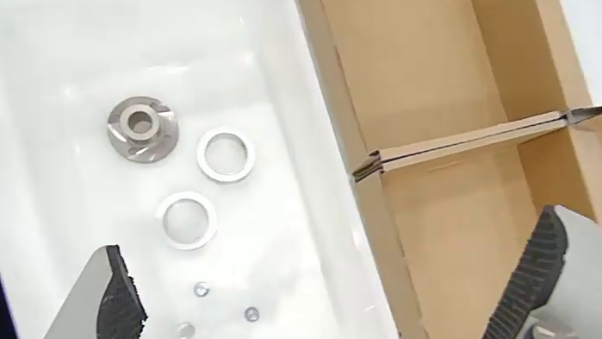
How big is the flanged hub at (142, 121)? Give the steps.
True size ≈ 5.4 cm
Edge pixels: (142, 97), (142, 163)
Size in pixels = 163 - 97 = 66 px
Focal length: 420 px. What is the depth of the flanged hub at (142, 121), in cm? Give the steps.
Depth = focal length * true size / size in pixels = 420 * 5.4 / 66 = 34.4 cm
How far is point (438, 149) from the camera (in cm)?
35.7
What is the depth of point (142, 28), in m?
0.360
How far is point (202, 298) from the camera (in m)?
0.354
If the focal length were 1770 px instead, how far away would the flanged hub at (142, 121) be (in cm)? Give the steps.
Depth = focal length * true size / size in pixels = 1770 * 5.4 / 66 = 144.8 cm
